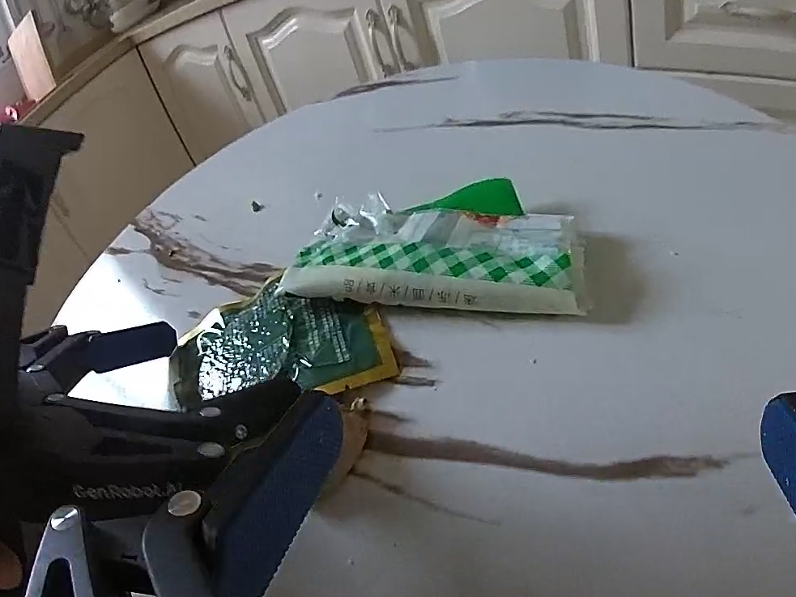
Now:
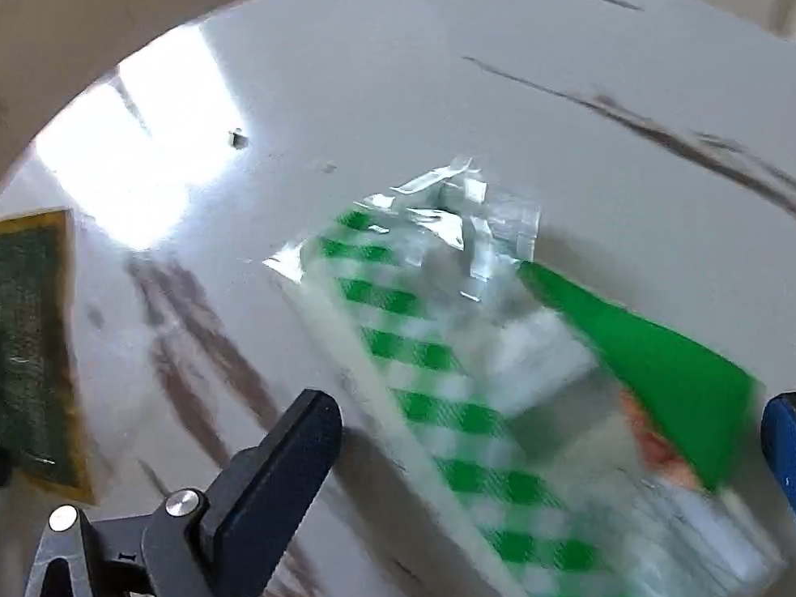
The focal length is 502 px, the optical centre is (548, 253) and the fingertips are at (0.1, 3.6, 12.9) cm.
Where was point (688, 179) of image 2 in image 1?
[502, 134]
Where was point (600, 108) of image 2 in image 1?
[448, 124]
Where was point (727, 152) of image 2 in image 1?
[517, 115]
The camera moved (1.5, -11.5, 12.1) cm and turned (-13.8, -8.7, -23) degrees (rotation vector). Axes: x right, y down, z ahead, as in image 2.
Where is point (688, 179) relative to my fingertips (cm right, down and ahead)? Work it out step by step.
Same point in image 1: (502, 134)
Lens distortion: small
Corrected for the turn = (502, 134) rotated by (13.8, 8.7, 23) degrees = (657, 4)
Parallax in y = 4 - 179 = -175 px
Pixels from centre = 4 - 253 = -249 px
Depth = (focal length · move down - pixels from centre · move ahead) / parallax = (502 · (-11.5) - (-249) · 12.1) / (-175) = (-5773 - (-3012.9)) / (-175) = -2760.1 / (-175) = 15.8 cm
Right of the camera ≈ 4.6 cm
Down from the camera ≈ -2.4 cm
Offset = (right, down, depth) - fingertips = (4.6, -2.4, 15.8) - (0.1, 3.6, 12.9) = (4.5, -6.0, 2.9) cm
Between the fingers? no
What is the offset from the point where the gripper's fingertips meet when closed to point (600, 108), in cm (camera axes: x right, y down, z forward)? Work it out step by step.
Same point in image 1: (448, 124)
Lens distortion: small
Corrected for the turn = (448, 124) rotated by (13.8, 8.7, 23) degrees = (607, -28)
Parallax in y = -28 - 108 = -136 px
Pixels from centre = -28 - 253 = -281 px
Depth = (focal length · move down - pixels from centre · move ahead) / parallax = (502 · (-11.5) - (-281) · 12.1) / (-136) = (-5773 - (-3400.1)) / (-136) = -2372.9 / (-136) = 17.4 cm
Right of the camera ≈ 1.9 cm
Down from the camera ≈ -5.2 cm
Offset = (right, down, depth) - fingertips = (1.9, -5.2, 17.4) - (0.1, 3.6, 12.9) = (1.8, -8.8, 4.5) cm
Between the fingers? no
